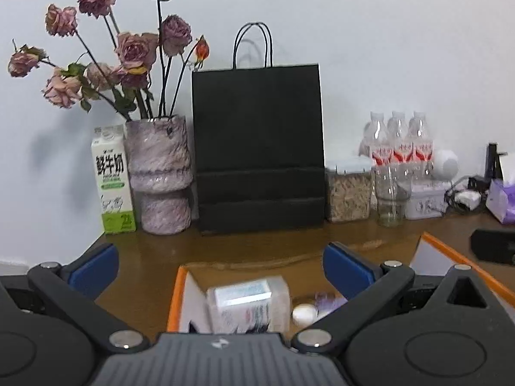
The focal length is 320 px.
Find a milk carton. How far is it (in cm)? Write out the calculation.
Pixel: (111, 179)
Edge pixels: (105, 126), (119, 233)
Size in pixels = √((119 - 105)² + (233 - 126)²) = 108 px
True size ≈ 23.8 cm
Distance from the camera = focal length × true size / size in pixels = 320 × 23.8 / 108 = 70.5 cm
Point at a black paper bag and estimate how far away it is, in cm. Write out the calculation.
Pixel: (258, 149)
Edge pixels: (194, 129), (321, 123)
Size in pixels = √((321 - 194)² + (129 - 123)²) = 127 px
True size ≈ 25.0 cm
Distance from the camera = focal length × true size / size in pixels = 320 × 25.0 / 127 = 63.0 cm
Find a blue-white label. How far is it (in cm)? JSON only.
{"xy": [249, 302], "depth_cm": 30.2}
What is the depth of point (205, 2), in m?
0.682
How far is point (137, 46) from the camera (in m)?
0.498
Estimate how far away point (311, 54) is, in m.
0.690
